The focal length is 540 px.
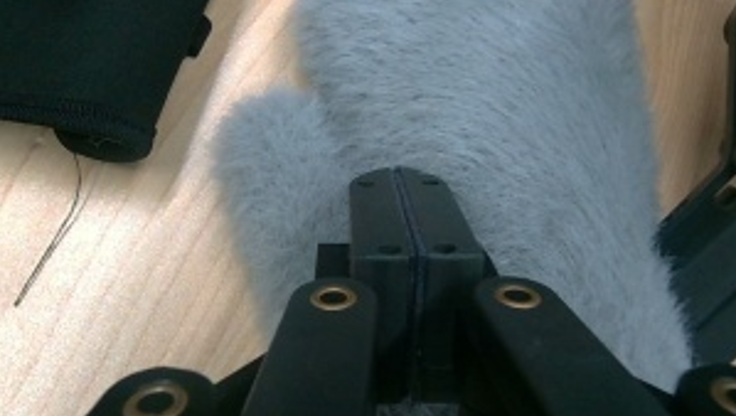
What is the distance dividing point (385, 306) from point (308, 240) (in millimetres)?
33

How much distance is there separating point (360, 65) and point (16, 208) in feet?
0.275

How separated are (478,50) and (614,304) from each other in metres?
0.064

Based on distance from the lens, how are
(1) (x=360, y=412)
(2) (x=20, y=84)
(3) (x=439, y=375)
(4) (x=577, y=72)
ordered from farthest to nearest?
1. (4) (x=577, y=72)
2. (2) (x=20, y=84)
3. (3) (x=439, y=375)
4. (1) (x=360, y=412)

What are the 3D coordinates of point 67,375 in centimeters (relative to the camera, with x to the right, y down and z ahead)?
(-6.1, 3.4, 10.6)

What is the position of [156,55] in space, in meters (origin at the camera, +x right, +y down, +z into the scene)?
(-0.049, -0.035, 0.123)

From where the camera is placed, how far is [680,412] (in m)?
0.058

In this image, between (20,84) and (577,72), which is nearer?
(20,84)

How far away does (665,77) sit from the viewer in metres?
0.167

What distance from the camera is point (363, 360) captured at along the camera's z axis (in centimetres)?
6.1

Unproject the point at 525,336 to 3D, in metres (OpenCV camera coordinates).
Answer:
(0.019, 0.016, 0.065)

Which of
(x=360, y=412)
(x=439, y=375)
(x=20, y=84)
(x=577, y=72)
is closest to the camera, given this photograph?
(x=360, y=412)

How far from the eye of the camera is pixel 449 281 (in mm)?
80

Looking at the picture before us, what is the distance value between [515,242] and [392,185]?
0.027 metres

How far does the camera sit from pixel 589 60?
0.136 meters

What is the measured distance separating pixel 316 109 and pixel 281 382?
0.261 feet

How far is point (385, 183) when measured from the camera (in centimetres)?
10.5

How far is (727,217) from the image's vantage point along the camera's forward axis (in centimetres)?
9.9

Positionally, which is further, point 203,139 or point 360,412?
point 203,139

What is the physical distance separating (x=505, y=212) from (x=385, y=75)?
42 mm

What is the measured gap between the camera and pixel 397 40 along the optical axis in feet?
0.414

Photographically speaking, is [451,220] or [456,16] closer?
[451,220]

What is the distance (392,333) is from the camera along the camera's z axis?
0.080 m
